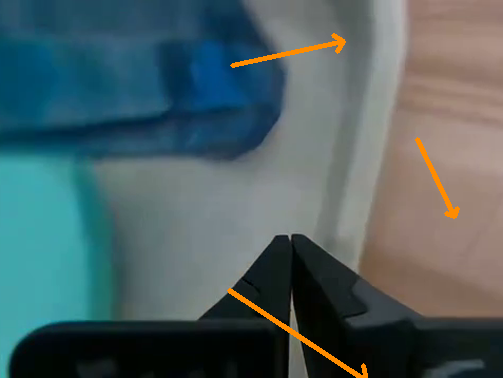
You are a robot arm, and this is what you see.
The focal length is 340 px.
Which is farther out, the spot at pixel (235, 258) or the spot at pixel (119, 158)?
spot at pixel (119, 158)
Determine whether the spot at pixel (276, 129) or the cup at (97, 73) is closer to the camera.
spot at pixel (276, 129)
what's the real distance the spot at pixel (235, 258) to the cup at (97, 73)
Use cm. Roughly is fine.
11
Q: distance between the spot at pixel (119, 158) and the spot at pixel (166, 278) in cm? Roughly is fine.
7
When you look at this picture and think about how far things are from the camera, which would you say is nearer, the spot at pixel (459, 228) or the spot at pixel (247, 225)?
spot at pixel (459, 228)
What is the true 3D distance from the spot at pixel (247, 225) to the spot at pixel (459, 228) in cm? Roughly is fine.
8
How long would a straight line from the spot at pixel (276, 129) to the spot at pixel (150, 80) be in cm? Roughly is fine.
6
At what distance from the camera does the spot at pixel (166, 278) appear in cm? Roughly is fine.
16
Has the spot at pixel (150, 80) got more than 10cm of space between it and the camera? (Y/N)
Y
